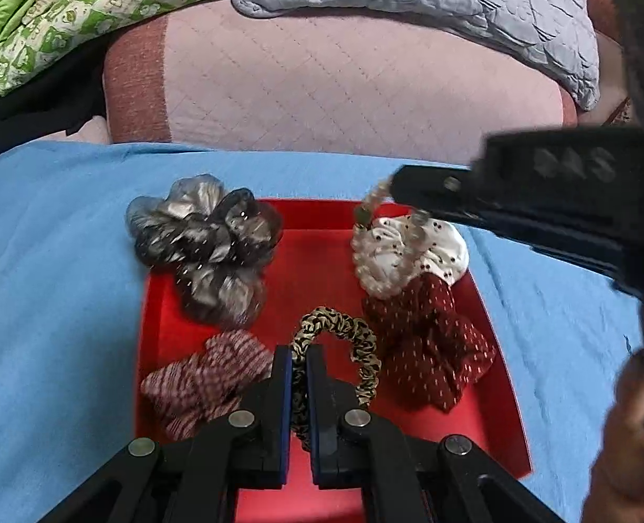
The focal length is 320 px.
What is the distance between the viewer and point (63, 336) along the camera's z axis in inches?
6.84

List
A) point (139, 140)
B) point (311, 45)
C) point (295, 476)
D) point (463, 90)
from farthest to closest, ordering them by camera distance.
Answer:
point (463, 90), point (139, 140), point (311, 45), point (295, 476)

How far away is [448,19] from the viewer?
32.0 cm

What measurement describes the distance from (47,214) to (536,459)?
19.55 inches

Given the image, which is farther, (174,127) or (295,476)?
(174,127)

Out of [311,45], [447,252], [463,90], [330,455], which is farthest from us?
[463,90]

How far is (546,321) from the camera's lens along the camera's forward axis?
265 millimetres

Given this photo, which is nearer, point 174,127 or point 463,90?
point 174,127

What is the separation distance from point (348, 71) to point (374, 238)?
0.220 m

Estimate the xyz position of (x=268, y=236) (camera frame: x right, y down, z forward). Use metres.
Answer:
(-0.035, -0.017, 0.207)

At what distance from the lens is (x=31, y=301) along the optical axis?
7.07 inches

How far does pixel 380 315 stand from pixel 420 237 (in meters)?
0.074

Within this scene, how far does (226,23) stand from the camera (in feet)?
0.918

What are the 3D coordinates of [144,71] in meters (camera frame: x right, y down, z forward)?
(-0.200, -0.223, 0.284)

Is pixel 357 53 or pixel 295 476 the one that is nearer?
pixel 295 476

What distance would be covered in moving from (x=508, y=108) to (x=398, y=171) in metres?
0.404

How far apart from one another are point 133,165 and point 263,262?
22.2cm

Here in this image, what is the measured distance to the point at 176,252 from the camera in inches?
6.87

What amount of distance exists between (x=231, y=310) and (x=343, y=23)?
34.4cm

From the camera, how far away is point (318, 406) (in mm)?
78

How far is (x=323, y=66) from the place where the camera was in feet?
1.064

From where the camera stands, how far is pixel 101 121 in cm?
35.1

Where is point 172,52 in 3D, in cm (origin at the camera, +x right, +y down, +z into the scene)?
(-16.3, -23.8, 27.8)
